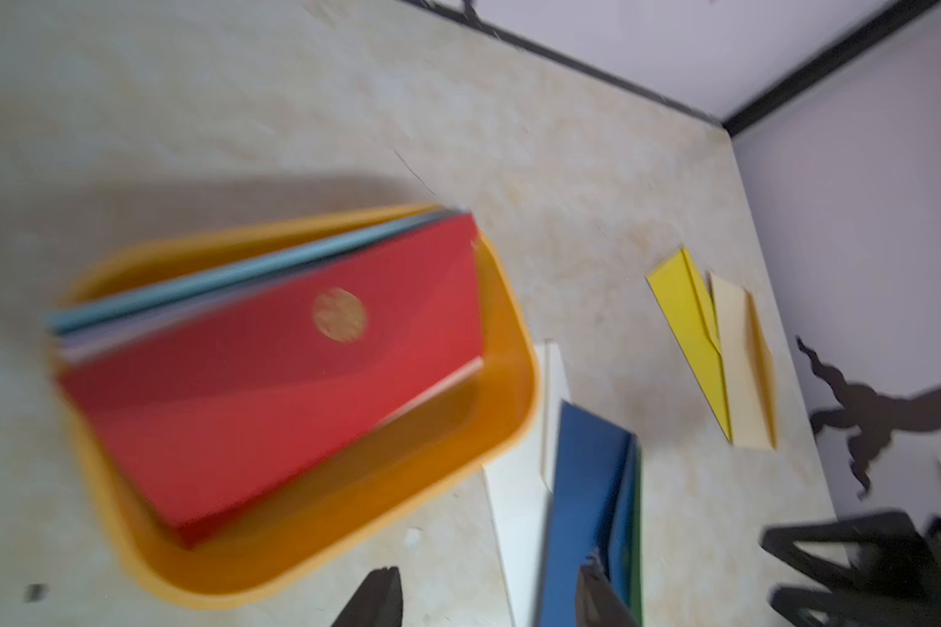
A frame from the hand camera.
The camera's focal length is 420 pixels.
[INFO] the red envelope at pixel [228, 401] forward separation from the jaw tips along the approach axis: 10.2 centimeters
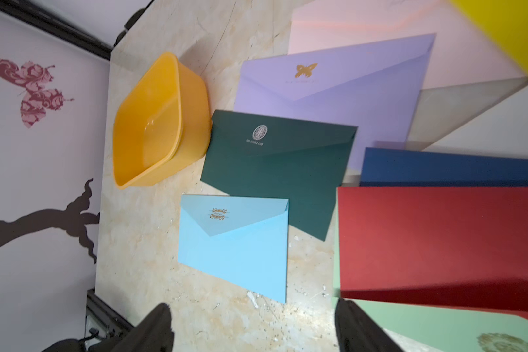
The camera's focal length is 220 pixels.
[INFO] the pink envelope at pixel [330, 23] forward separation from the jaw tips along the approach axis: 22.7 centimeters
